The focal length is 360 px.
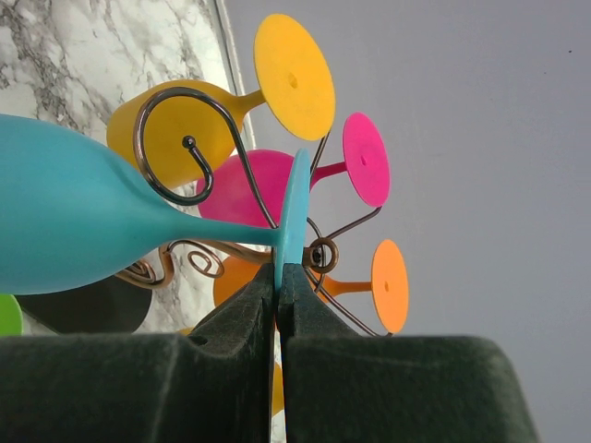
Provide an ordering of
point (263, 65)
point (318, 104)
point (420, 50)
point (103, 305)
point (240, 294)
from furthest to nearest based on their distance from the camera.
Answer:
point (420, 50), point (103, 305), point (318, 104), point (263, 65), point (240, 294)

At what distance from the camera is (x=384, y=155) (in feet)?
1.027

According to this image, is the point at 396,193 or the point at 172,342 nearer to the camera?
the point at 172,342

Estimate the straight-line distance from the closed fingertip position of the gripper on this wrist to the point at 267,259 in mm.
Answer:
99

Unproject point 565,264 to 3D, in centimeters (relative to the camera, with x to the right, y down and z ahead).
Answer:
(36.3, 5.6, 48.7)

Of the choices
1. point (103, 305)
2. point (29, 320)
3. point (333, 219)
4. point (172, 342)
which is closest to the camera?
point (172, 342)

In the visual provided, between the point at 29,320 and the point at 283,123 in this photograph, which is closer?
the point at 283,123

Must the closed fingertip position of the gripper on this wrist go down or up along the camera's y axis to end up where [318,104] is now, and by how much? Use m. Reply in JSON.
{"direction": "up", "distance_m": 0.094}

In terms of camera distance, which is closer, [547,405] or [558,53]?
[558,53]

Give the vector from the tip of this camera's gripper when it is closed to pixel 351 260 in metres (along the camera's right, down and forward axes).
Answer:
(0.106, 0.050, 0.516)

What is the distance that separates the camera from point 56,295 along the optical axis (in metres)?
0.384

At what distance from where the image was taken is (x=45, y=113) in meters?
0.406

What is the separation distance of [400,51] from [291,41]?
0.378 metres

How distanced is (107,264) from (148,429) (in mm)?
136

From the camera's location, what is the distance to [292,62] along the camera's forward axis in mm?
219

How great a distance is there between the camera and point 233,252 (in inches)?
9.92

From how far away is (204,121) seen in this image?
25.0 centimetres

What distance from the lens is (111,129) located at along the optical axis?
0.286 m

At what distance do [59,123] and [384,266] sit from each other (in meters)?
0.397

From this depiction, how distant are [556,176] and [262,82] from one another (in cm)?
45.1

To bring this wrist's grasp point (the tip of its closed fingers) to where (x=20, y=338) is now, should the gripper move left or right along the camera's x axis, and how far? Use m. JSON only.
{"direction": "left", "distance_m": 0.020}

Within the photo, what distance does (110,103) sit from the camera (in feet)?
1.541

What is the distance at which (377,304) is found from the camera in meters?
0.271

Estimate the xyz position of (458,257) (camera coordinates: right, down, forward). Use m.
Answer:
(0.250, 0.052, 0.562)

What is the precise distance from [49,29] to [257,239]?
0.447m

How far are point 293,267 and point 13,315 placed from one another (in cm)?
21.3

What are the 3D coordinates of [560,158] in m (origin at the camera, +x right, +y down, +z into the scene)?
(0.339, -0.083, 0.461)
